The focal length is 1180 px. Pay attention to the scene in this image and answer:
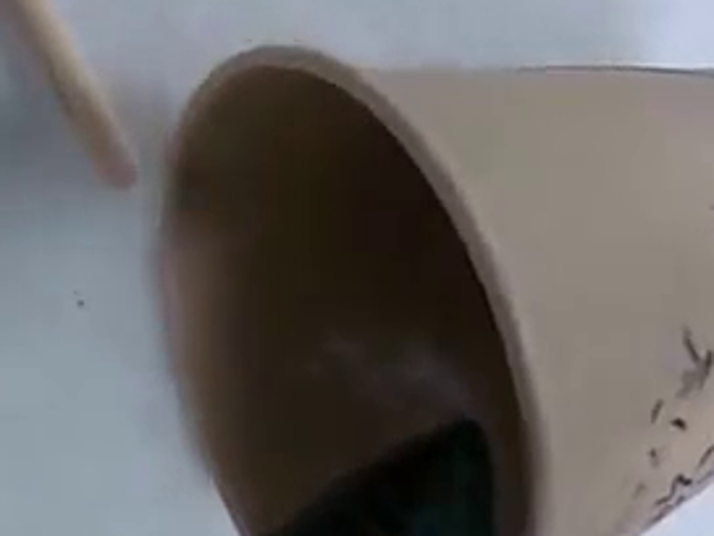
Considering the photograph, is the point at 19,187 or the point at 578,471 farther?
the point at 19,187

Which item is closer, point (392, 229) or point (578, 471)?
point (578, 471)

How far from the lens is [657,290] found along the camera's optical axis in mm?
128

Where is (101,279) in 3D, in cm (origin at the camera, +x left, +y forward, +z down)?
(3.5, 17.3, 0.2)

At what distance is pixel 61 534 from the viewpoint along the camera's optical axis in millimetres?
172

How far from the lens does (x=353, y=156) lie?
17.0 centimetres

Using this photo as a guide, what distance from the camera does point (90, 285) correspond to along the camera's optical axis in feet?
0.565

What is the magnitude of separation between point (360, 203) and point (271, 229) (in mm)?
13

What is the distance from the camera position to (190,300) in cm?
17.0

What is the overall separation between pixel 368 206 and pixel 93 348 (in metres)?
0.043

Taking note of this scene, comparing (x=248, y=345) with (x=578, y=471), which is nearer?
(x=578, y=471)

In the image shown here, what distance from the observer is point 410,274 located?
7.09 inches

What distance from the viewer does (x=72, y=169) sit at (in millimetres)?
171

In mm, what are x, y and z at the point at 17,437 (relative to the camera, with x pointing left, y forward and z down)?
(45, 169, 23)

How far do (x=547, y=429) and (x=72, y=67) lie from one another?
88 mm

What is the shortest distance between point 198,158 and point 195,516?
53 mm

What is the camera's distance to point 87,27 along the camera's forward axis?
0.171 meters

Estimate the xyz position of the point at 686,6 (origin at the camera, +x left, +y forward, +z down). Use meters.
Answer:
(-0.060, 0.212, -0.048)

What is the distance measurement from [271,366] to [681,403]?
0.065 meters

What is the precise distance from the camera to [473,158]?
0.121 meters

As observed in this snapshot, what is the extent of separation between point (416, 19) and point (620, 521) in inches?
3.70
